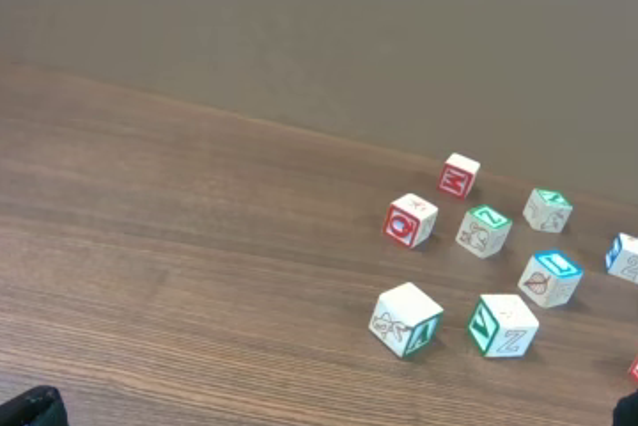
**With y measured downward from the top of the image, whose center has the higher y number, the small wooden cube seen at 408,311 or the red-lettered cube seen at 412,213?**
the small wooden cube

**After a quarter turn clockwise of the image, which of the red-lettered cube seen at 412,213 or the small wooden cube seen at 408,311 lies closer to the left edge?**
the small wooden cube

